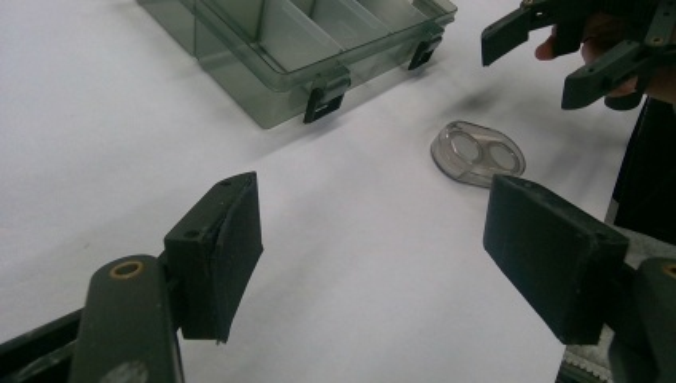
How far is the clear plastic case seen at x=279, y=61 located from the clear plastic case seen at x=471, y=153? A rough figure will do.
~14 cm
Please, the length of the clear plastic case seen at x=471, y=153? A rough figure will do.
~6 cm
